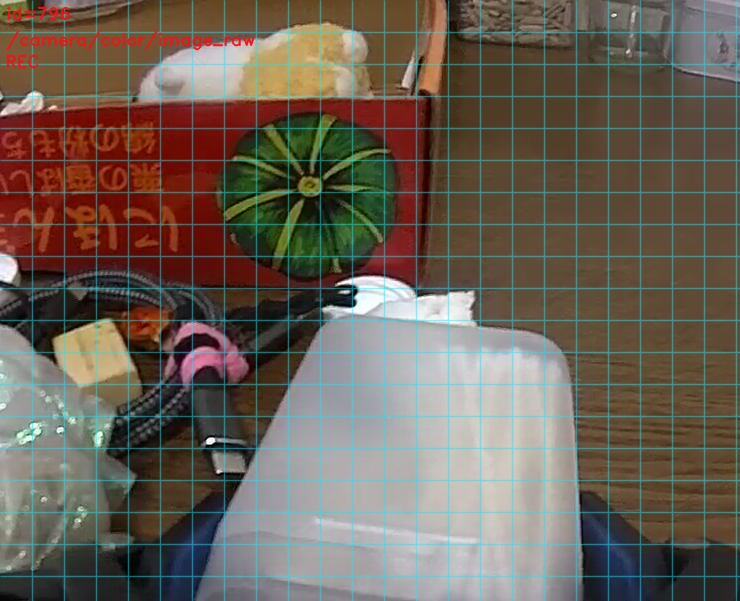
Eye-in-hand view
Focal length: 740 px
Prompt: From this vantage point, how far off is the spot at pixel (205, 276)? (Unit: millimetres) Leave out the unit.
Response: 264

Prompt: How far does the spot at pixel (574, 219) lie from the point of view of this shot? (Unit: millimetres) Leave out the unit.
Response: 307

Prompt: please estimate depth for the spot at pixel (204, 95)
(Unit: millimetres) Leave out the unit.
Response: 350

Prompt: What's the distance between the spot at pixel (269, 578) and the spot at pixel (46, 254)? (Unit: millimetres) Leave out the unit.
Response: 207

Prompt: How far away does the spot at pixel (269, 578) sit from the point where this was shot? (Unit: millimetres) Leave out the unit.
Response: 96

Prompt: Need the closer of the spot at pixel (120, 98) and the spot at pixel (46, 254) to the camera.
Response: spot at pixel (46, 254)

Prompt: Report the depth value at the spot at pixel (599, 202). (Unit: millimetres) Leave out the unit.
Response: 319

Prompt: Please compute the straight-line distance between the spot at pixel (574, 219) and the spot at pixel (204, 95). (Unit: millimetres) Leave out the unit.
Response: 186

